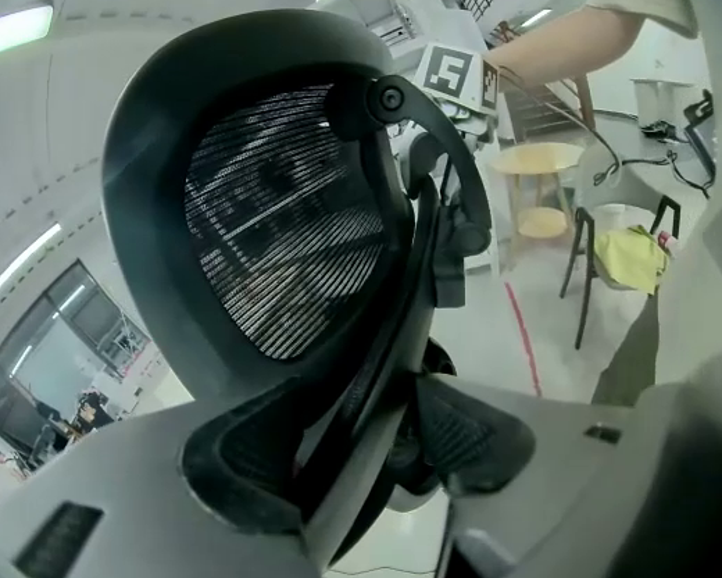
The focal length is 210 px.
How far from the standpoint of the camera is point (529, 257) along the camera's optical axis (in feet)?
4.29

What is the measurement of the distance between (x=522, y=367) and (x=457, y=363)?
34.1 centimetres

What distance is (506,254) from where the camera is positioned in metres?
1.40

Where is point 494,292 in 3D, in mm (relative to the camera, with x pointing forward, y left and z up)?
(1255, -880, -32)

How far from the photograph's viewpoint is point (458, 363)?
106.0 cm

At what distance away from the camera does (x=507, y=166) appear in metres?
0.92

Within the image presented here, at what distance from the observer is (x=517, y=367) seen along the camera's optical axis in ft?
2.97

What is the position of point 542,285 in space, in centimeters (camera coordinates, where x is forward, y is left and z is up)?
(113.3, -118.2, 0.6)

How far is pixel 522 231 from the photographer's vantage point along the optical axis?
1.13 meters

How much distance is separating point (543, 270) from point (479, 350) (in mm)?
783

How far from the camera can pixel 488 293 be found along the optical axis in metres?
1.27

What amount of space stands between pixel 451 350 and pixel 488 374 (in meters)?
0.24

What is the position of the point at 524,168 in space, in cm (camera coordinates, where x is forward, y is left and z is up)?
(82.5, -84.8, 60.2)

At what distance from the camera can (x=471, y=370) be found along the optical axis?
100.7 centimetres

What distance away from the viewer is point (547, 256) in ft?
4.10

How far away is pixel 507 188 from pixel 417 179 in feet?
4.96
